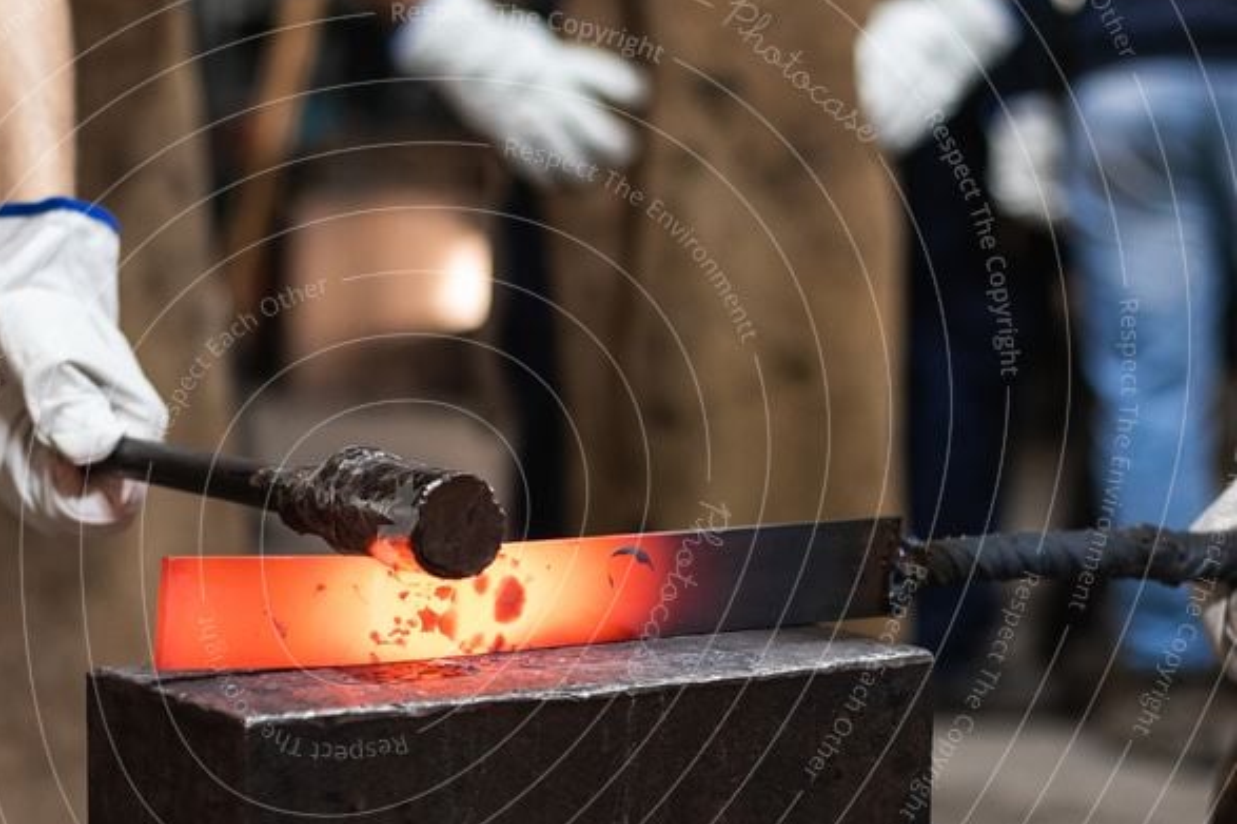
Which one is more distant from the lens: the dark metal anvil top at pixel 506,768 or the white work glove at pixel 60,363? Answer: the white work glove
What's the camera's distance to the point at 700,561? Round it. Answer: approximately 2.0 m
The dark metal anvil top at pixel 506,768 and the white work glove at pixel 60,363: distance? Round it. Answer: approximately 0.5 m
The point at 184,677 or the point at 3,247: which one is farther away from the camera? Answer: the point at 3,247
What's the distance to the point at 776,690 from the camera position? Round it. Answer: approximately 1.9 m
